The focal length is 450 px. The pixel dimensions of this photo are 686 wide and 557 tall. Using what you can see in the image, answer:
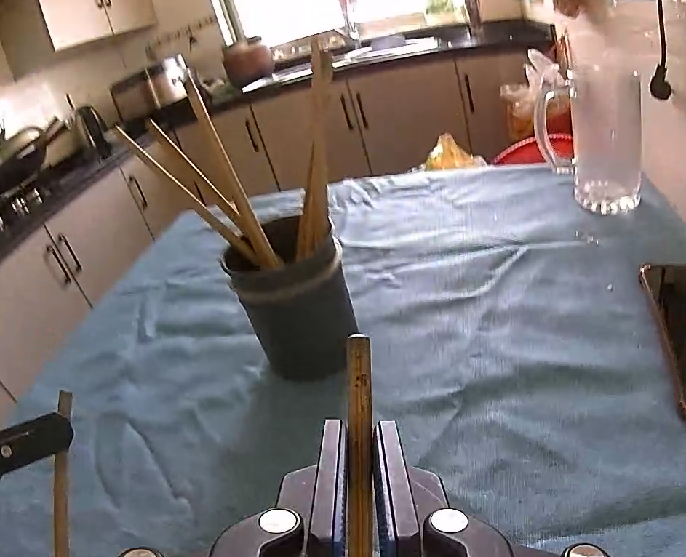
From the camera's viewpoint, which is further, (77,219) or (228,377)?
(77,219)

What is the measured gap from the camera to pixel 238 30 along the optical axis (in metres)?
1.962

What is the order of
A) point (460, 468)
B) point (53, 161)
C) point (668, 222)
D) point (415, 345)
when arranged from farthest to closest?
point (53, 161) > point (668, 222) > point (415, 345) > point (460, 468)

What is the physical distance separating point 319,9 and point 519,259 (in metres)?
1.960

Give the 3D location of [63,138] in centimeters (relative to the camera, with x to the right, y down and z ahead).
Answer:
(-123.0, -64.5, 163.1)

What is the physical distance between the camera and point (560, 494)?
204 millimetres

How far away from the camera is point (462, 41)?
136.1 cm

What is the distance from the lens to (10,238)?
3.134 feet

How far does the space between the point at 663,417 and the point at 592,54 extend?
3.225ft

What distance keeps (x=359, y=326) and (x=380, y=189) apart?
28.2cm

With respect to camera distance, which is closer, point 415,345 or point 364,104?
point 415,345

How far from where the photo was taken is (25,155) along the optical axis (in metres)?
1.141

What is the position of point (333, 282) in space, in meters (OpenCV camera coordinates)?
(-0.006, 0.003, 0.302)

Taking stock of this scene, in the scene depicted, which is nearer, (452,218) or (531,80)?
(452,218)

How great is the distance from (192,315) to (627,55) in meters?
0.868

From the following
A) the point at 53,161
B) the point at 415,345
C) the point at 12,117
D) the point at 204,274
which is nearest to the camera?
the point at 415,345

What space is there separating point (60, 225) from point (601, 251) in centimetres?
130.0

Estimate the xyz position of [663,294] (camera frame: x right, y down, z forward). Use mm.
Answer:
(258, 7, 293)

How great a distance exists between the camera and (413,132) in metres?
1.484

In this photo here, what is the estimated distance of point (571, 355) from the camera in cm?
28.3

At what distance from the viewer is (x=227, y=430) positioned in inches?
12.13

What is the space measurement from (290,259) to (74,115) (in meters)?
1.985

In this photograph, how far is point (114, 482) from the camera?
0.934ft
